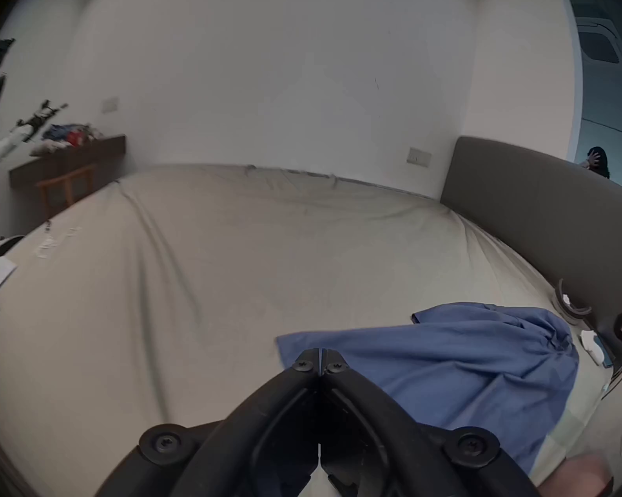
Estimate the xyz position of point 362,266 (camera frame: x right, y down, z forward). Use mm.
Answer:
(112, 40, 476)

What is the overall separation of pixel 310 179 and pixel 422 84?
959mm

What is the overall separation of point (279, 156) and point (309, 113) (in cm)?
31.1

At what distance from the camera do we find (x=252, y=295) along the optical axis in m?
0.350

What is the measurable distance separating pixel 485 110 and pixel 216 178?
1607 millimetres

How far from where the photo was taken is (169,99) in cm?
100.0

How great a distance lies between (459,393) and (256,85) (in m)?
1.474

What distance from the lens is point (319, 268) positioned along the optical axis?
0.449 m

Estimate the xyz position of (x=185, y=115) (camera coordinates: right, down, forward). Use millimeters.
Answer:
(-764, -806, 1069)

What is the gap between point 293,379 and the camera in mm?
79

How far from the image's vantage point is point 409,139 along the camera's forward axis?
47.66 inches

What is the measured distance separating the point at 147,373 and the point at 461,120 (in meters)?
1.834

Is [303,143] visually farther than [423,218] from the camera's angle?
Yes

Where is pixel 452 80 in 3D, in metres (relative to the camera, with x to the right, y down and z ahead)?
(0.908, -1.115, 0.992)

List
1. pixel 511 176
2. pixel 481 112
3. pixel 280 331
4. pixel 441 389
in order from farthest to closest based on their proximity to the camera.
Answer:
pixel 481 112 > pixel 511 176 > pixel 280 331 > pixel 441 389

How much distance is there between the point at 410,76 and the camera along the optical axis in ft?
3.308

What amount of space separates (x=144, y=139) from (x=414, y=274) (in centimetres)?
167.6

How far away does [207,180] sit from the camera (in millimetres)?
907

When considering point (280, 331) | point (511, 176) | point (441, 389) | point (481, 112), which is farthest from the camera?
point (481, 112)

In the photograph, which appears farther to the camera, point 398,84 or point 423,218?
point 398,84

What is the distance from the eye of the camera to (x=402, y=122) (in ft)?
3.804

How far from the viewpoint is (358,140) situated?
3.996ft
